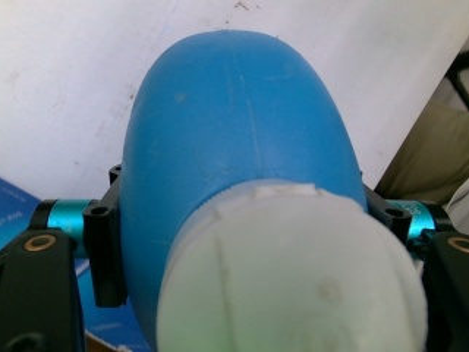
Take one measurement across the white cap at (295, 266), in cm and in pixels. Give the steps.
True size ~ 5.0 cm
Opposite edges: (166, 266), (415, 266)
Apparent size = 415 - 166 = 249 px
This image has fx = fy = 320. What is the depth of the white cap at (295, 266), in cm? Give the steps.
Depth = focal length * true size / apparent size = 320 * 5.0 / 249 = 6.4 cm
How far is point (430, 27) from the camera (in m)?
0.362
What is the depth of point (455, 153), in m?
0.483
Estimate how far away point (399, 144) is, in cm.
37.2
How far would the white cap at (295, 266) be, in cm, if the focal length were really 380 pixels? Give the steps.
Depth = focal length * true size / apparent size = 380 * 5.0 / 249 = 7.6 cm
